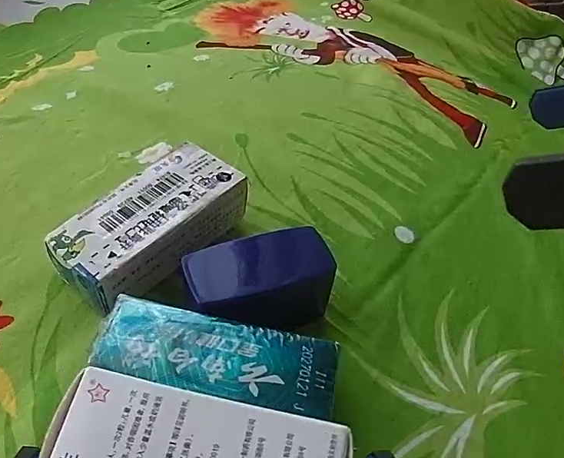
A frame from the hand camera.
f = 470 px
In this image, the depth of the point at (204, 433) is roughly 9.7 cm.
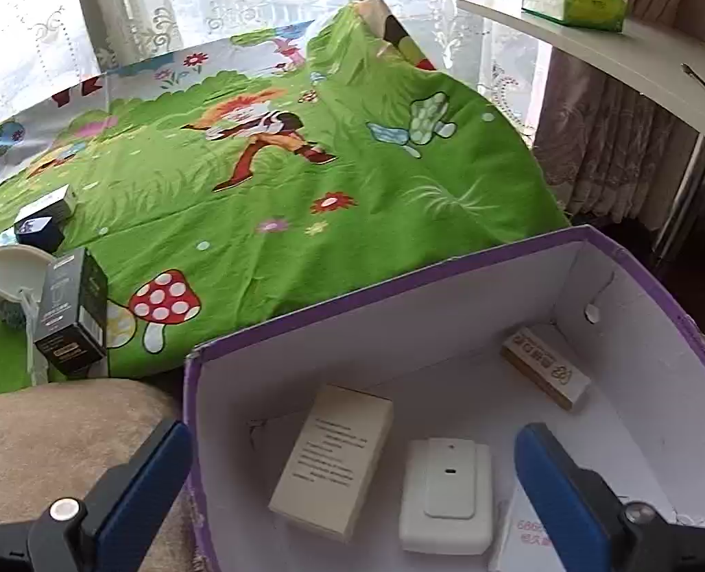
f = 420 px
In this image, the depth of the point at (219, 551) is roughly 16.5 cm.
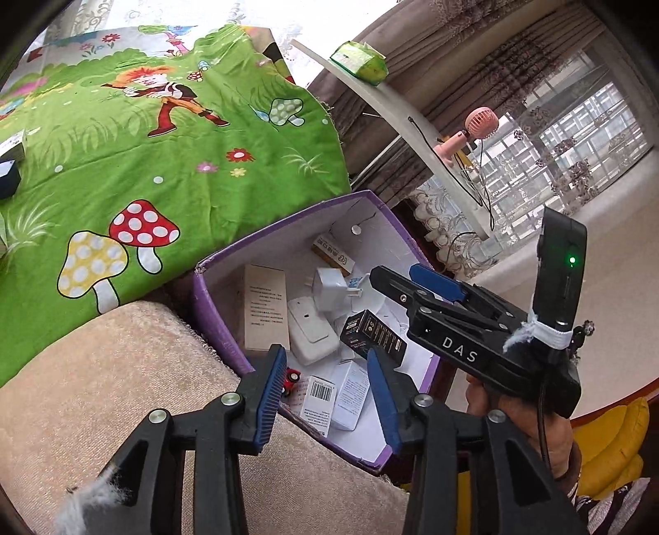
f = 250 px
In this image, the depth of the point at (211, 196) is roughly 21.4 cm.
